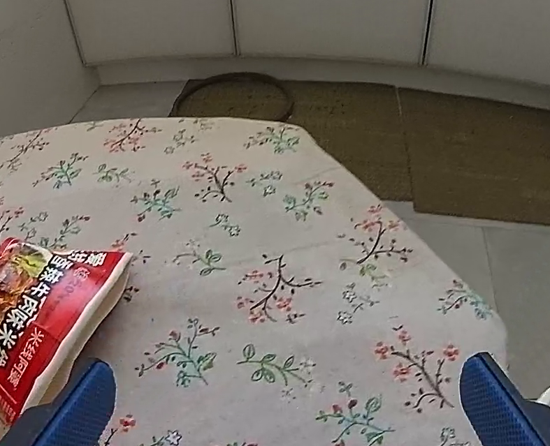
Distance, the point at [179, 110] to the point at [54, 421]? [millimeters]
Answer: 897 mm
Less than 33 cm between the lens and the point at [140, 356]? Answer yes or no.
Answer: Yes
